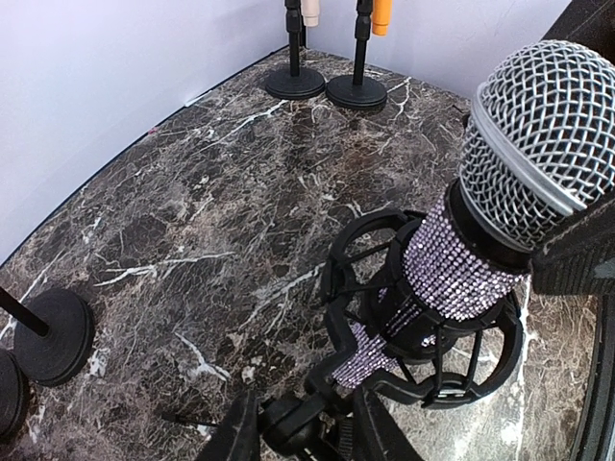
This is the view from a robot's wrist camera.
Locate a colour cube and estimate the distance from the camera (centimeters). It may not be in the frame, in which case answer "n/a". n/a
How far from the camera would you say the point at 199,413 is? around 25.0 cm
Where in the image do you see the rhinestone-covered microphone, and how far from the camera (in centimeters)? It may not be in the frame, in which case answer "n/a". 459,264, 8.3 cm
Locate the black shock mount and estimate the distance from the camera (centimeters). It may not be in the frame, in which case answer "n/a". 338,278, 12.9 cm
